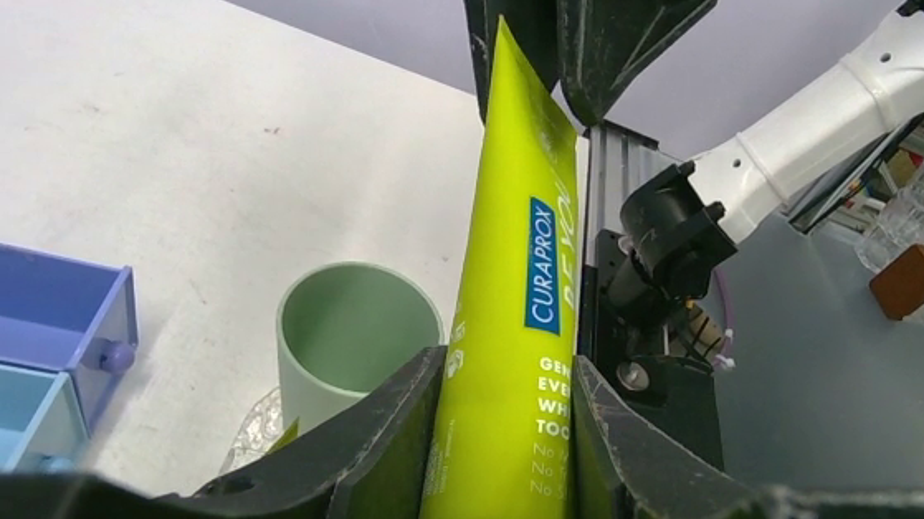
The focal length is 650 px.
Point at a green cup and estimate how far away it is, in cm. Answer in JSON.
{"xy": [354, 321], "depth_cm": 39.4}
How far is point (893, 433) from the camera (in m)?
0.652
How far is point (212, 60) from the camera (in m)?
0.637
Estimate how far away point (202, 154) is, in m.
0.554
